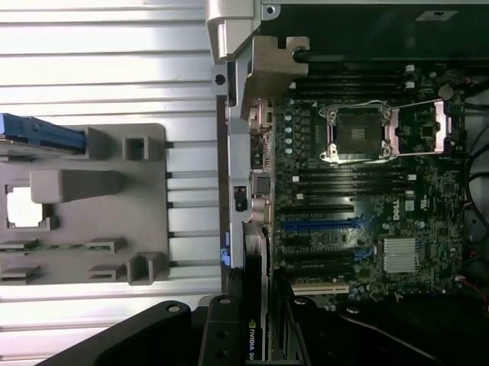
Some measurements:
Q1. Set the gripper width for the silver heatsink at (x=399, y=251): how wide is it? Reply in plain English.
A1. The real-world width of the silver heatsink at (x=399, y=251) is close to 44 millimeters.

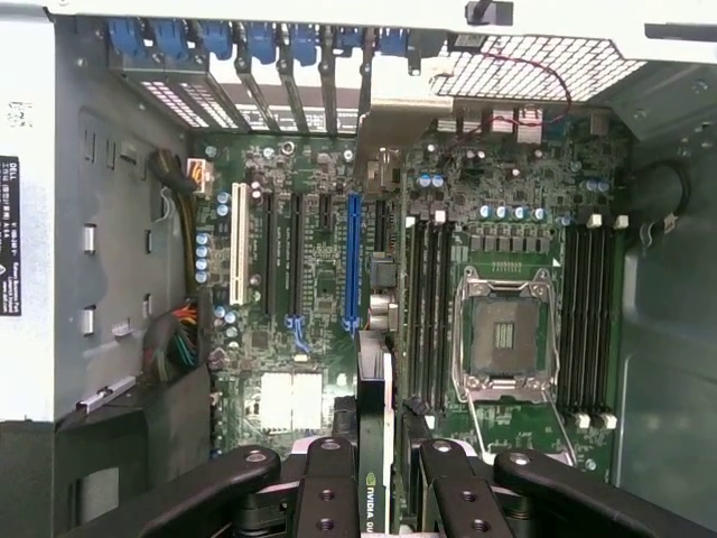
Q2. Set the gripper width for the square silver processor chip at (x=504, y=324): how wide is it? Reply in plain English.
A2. The real-world width of the square silver processor chip at (x=504, y=324) is close to 51 millimeters.

